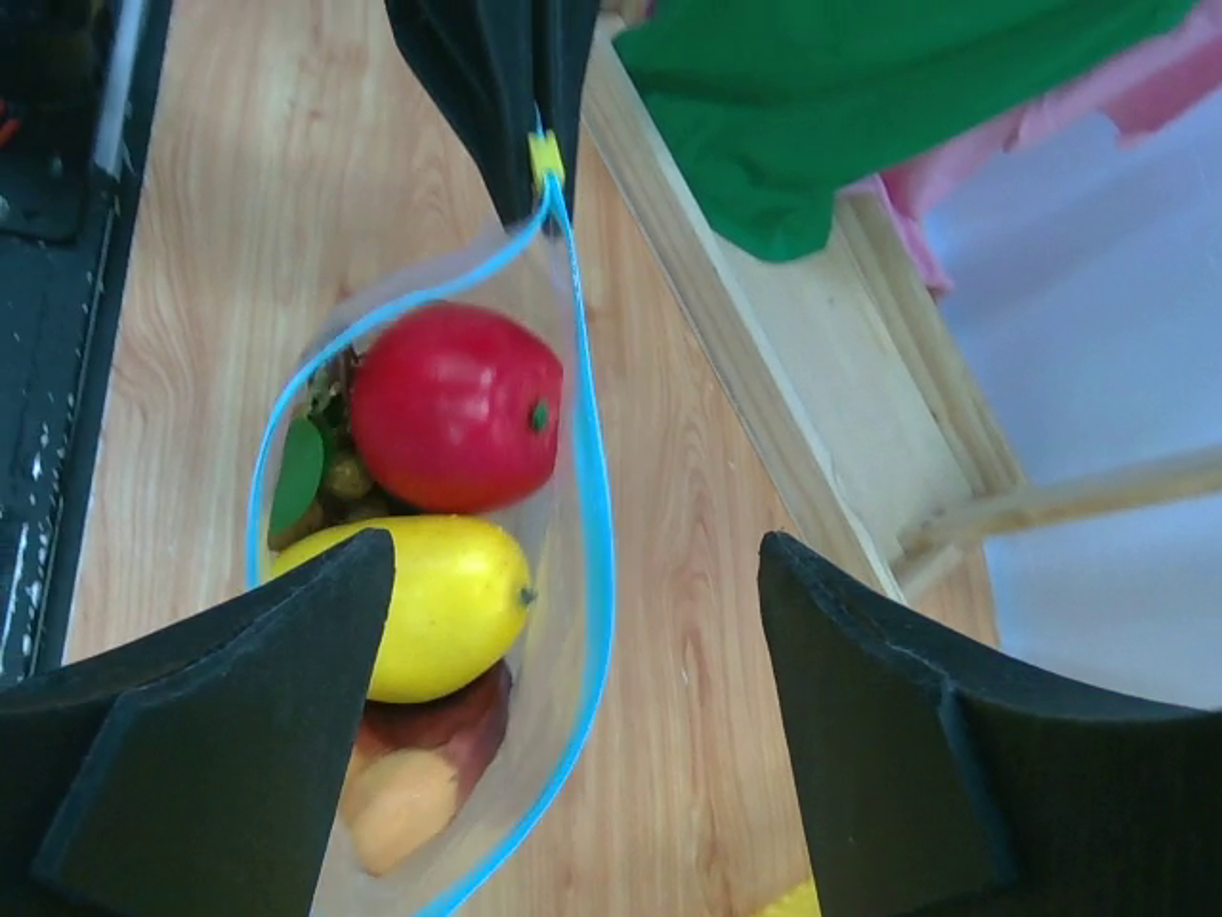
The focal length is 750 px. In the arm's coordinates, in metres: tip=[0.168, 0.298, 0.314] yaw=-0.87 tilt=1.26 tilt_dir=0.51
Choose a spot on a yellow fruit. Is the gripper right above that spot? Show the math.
Yellow fruit: pixel (461, 593)
Going straight down, the gripper lands at: (404, 616)
Gap right in the image: about 0.018 m
Gap up in the image: about 0.009 m
Image right, in the arm's axes = (cos(yaw), sin(yaw)) = (cos(-0.87), sin(-0.87)) = (0.645, -0.764)
Image up, in the arm's axes = (-sin(yaw), cos(yaw)) = (0.764, 0.645)
Move = gap right * image right + gap up * image up = 0.018 * (0.645, -0.764) + 0.009 * (0.764, 0.645) = (0.018, -0.008) m
Goal = tip + move = (0.168, 0.298) + (0.018, -0.008) = (0.186, 0.290) m
Distance to move = sqrt(0.018^2 + (-0.008)^2) = 0.01970 m
Lined up (within 0.02 m)? 0.01970 < 0.02, so yes
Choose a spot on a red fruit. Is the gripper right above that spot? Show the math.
Red fruit: pixel (455, 390)
Going straight down, the gripper lands at: (404, 616)
Gap right in the image: about 0.004 m
Gap up in the image: about 0.073 m
Image right, in the arm's axes = (cos(yaw), sin(yaw)) = (cos(-0.87), sin(-0.87)) = (0.645, -0.764)
Image up, in the arm's axes = (-sin(yaw), cos(yaw)) = (0.764, 0.645)
Move = gap right * image right + gap up * image up = 0.004 * (0.645, -0.764) + 0.073 * (0.764, 0.645) = (0.058, 0.044) m
Goal = tip + move = (0.168, 0.298) + (0.058, 0.044) = (0.226, 0.342) m
Distance to move = sqrt(0.058^2 + 0.044^2) = 0.073 m
Lined up (within 0.02 m)? 0.073 >= 0.02, so no
